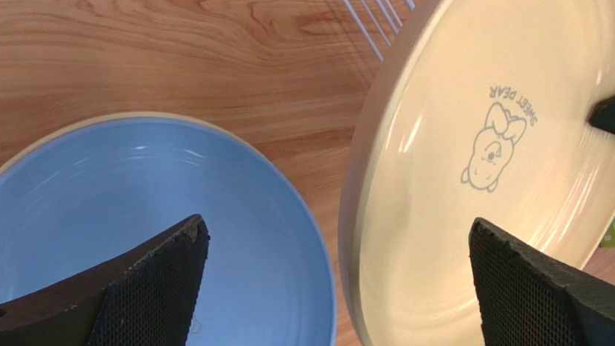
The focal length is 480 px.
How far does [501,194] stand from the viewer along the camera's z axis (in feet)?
0.702

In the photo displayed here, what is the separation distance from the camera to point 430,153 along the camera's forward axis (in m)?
0.175

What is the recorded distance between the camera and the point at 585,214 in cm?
24.4

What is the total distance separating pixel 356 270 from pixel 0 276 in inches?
7.38

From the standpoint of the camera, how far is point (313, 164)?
36.1 centimetres

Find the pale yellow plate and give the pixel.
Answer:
[514,120]

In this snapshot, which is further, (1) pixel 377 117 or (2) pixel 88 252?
(2) pixel 88 252

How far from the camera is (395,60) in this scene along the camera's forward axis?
0.126 m

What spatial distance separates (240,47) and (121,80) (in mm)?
88

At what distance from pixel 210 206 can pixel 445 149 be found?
0.553 feet

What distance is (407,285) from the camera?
18.6 cm

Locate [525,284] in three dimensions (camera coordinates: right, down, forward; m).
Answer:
(0.048, 0.024, 0.102)

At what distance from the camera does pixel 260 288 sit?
0.312 m

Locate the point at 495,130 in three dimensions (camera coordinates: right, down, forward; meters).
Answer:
(0.079, -0.018, 0.196)

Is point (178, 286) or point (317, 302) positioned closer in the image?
point (178, 286)

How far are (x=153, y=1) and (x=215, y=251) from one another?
0.166 m

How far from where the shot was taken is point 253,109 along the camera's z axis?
13.43 inches

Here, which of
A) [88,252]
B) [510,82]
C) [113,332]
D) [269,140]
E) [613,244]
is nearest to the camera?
[113,332]
